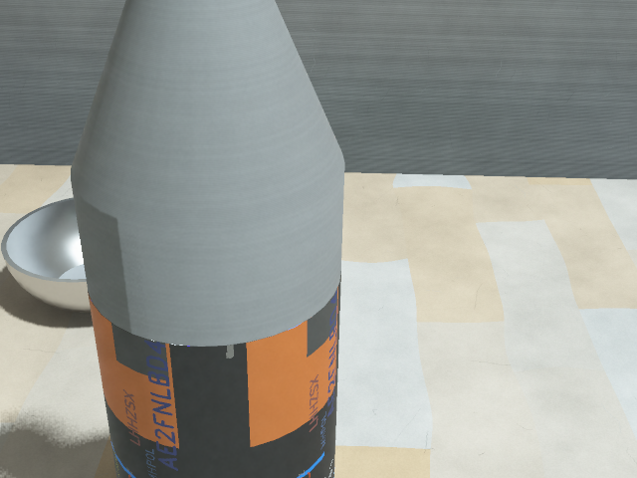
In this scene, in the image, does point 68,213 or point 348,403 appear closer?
point 348,403

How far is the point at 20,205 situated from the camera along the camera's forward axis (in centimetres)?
59.3

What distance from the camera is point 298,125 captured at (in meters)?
0.208

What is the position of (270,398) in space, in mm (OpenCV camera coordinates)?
(-14, 45, 232)

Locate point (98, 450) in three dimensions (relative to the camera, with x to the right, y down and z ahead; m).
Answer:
(-0.104, 0.100, 0.388)

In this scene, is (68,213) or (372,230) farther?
(372,230)

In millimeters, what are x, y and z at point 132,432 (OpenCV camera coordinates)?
(-55, 57, 243)

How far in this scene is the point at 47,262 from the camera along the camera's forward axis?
1.662ft

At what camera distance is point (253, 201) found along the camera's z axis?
0.658 feet

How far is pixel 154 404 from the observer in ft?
0.758

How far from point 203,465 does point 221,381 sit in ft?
0.106

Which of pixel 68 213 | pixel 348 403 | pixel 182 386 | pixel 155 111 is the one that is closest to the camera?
pixel 155 111

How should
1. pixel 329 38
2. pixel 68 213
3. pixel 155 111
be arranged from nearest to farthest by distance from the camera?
pixel 155 111, pixel 68 213, pixel 329 38

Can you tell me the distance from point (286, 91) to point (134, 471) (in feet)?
0.420

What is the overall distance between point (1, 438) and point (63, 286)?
8.6 centimetres

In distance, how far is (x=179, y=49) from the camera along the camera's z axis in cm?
19.3

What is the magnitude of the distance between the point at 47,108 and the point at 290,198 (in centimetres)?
66.3

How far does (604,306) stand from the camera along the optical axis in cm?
49.6

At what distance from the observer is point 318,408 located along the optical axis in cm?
25.0

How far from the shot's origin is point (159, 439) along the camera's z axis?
238 millimetres

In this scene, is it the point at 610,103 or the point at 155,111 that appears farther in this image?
the point at 610,103

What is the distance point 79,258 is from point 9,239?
0.051 meters
